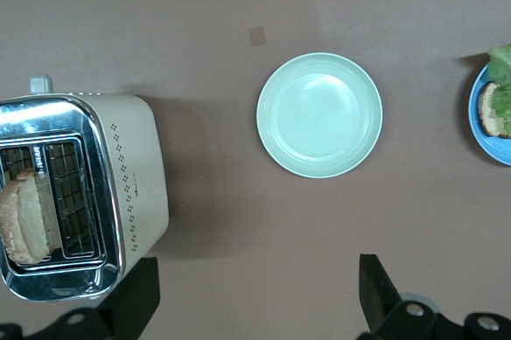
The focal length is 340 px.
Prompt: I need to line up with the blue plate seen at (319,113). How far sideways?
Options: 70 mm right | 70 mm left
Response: 70 mm right

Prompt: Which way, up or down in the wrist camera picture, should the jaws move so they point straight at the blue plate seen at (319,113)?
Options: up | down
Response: up

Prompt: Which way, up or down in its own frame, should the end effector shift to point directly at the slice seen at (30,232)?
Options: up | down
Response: down

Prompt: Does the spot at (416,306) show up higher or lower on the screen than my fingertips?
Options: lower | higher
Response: lower

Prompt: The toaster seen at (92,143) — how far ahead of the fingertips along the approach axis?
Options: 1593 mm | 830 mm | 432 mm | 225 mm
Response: 225 mm

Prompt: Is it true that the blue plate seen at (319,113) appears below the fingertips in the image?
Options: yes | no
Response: no

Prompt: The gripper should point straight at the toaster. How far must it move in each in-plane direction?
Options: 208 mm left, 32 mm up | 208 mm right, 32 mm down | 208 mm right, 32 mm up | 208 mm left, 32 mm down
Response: 208 mm left, 32 mm up

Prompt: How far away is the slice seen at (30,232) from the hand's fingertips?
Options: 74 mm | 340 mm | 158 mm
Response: 340 mm

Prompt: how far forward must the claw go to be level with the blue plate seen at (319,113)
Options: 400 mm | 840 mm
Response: 400 mm

